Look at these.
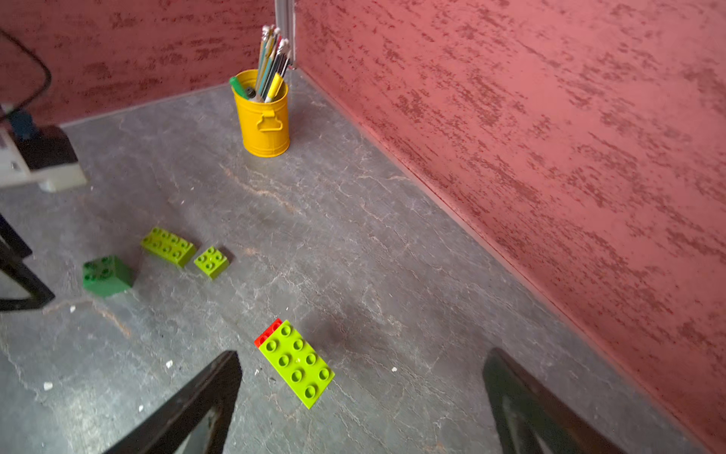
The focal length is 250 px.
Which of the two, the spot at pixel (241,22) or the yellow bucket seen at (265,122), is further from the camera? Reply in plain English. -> Seen from the camera, of the spot at pixel (241,22) and the yellow bucket seen at (265,122) the further one is the spot at pixel (241,22).
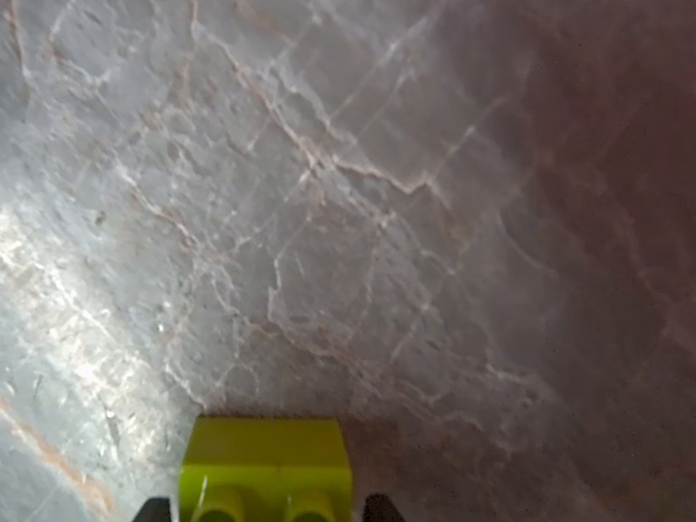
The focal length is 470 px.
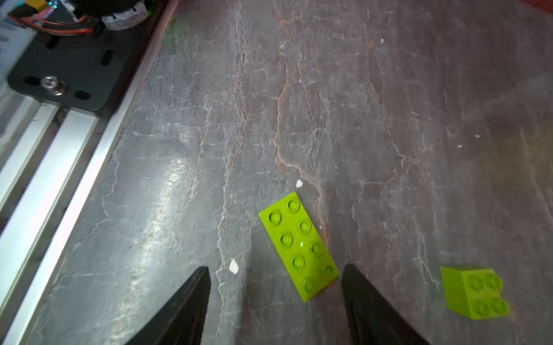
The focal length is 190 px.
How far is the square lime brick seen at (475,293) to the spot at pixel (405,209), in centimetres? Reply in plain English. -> A straight line from the square lime brick seen at (475,293) to the spot at pixel (405,209) would be 7.1 cm long.
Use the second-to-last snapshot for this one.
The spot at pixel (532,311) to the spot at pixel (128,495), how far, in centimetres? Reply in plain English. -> In the real scene, the spot at pixel (532,311) and the spot at pixel (128,495) are separated by 9.6 cm, point to point.
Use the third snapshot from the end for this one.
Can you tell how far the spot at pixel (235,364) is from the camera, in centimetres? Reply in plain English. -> The scene depth at the spot at pixel (235,364) is 9.2 cm.
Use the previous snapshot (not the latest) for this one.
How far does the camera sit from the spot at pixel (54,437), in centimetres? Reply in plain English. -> The spot at pixel (54,437) appears at a camera distance of 9.6 cm.
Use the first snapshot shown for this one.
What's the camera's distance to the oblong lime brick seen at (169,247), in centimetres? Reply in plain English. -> As far as I can tell, the oblong lime brick seen at (169,247) is 36.2 cm from the camera.
